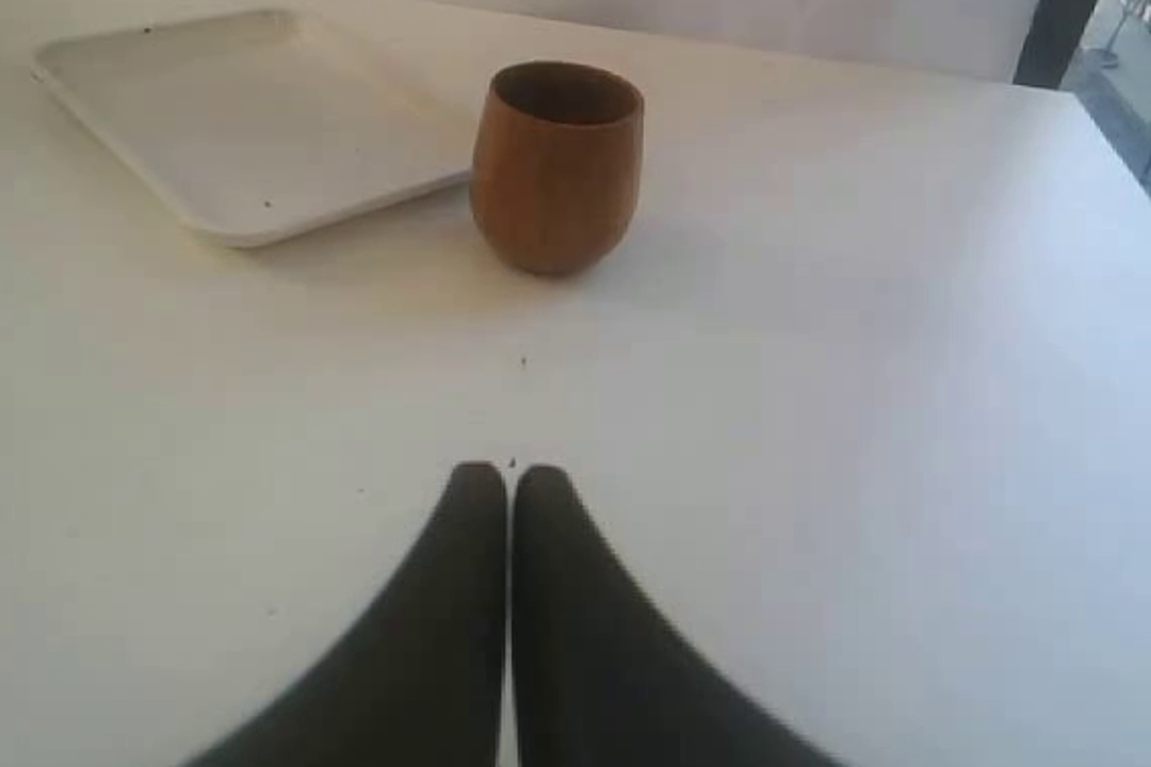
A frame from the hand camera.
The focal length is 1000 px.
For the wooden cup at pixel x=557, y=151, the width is 2.7 in.
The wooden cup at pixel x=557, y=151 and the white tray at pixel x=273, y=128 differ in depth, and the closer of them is the wooden cup.
